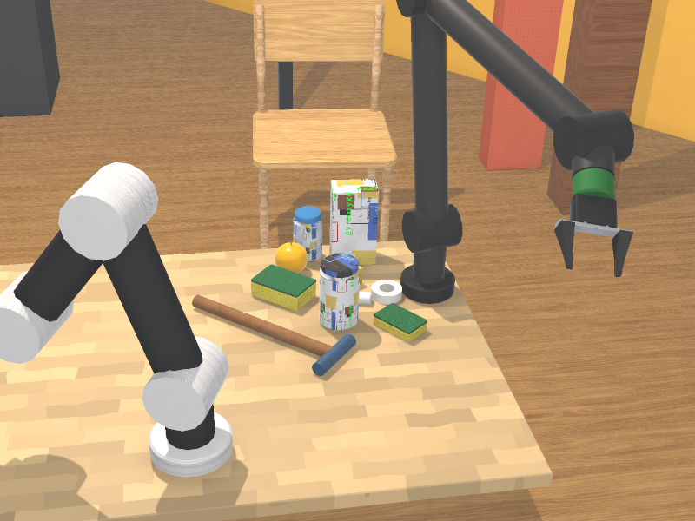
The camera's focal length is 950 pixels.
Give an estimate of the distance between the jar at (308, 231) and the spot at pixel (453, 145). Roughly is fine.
~2.2 m.
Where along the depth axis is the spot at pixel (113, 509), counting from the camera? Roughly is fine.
~1.4 m.
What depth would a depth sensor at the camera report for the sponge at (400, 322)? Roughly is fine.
~1.8 m.
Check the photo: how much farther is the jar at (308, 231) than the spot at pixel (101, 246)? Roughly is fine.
~0.7 m.
